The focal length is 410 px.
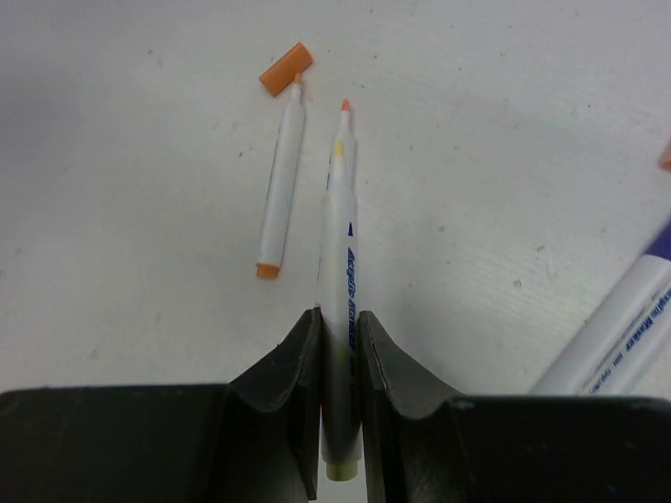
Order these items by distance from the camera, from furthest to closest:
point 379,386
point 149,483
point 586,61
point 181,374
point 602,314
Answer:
1. point 181,374
2. point 586,61
3. point 602,314
4. point 379,386
5. point 149,483

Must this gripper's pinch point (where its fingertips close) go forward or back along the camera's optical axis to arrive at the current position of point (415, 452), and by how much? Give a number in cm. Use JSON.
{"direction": "back", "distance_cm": 10.1}

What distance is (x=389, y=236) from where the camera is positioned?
20.2cm

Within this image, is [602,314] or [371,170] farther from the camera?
[371,170]

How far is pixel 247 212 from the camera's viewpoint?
0.735ft

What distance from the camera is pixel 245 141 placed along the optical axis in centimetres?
23.1

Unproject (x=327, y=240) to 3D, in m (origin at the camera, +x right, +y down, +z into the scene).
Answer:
(-0.005, -0.006, 0.135)

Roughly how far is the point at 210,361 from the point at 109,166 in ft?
0.46

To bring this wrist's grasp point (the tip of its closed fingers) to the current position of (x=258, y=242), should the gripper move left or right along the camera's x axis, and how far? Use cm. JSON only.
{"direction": "left", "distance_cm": 4.4}

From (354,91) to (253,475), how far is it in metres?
0.21

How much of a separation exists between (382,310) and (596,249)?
98 millimetres

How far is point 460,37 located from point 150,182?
0.625 ft

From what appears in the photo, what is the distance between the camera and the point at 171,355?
22.3 cm

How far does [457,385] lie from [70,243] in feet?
0.79

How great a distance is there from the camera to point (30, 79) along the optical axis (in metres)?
0.28

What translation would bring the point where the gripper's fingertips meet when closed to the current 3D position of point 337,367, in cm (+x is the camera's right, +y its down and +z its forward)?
(-0.1, 1.5, -2.7)

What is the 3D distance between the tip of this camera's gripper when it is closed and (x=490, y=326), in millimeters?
77

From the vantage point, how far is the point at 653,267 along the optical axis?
164mm

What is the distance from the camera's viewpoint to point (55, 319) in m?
0.25

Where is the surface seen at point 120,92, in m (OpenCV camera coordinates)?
(-0.143, -0.106, 0.260)

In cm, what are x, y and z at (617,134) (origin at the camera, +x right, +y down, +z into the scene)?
(12.3, -5.5, 18.3)

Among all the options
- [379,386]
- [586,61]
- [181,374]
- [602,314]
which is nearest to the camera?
[379,386]

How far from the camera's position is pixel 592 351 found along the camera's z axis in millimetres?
166

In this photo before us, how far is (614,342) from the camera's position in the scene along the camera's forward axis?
6.45 inches

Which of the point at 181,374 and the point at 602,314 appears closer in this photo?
the point at 602,314

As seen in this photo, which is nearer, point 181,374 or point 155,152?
point 181,374

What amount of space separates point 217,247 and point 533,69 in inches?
7.24
